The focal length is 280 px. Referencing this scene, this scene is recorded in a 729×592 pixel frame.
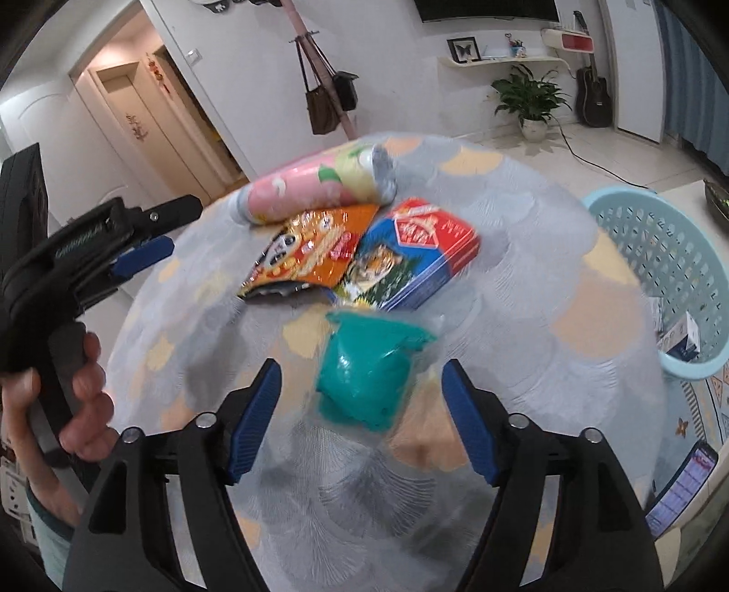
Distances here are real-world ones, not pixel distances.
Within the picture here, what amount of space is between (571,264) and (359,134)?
1692mm

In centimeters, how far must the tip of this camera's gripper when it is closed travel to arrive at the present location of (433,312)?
5.1

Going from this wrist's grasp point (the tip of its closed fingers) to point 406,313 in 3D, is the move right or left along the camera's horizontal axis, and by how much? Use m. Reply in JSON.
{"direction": "right", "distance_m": 0.022}

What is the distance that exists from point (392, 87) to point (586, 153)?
1310mm

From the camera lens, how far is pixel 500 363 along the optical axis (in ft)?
0.397

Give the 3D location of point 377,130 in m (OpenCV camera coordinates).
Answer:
(0.082, -1.012, 1.508)

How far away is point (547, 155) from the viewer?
51.19 inches

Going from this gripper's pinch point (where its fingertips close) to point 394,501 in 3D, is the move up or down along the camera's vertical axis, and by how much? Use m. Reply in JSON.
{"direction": "down", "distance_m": 0.055}

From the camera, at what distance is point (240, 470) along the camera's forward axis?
0.201 feet

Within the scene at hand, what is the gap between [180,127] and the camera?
6.997 feet

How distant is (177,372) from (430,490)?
0.715 ft

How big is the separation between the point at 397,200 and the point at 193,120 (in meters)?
3.297

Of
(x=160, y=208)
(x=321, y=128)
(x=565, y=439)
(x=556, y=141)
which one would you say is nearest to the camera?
(x=565, y=439)

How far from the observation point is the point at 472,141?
5.201 ft

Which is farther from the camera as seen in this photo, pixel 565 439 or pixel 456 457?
pixel 456 457

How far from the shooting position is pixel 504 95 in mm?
1244

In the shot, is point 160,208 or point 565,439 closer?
point 565,439

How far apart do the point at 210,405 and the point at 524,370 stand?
7.81 inches

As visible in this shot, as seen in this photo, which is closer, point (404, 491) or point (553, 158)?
point (404, 491)

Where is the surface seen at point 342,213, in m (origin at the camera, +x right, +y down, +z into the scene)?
(-0.016, -0.060, 0.200)

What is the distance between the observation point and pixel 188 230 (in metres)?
0.369

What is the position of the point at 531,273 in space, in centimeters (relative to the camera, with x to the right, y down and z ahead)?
(9.5, -1.3, 13.9)

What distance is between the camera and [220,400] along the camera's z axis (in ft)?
0.550

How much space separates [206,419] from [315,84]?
1530mm

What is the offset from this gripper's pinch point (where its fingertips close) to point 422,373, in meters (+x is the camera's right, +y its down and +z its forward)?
(0.028, 0.002, 0.005)

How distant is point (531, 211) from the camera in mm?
162

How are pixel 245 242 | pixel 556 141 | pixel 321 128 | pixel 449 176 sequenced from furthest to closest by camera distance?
pixel 556 141 → pixel 321 128 → pixel 245 242 → pixel 449 176
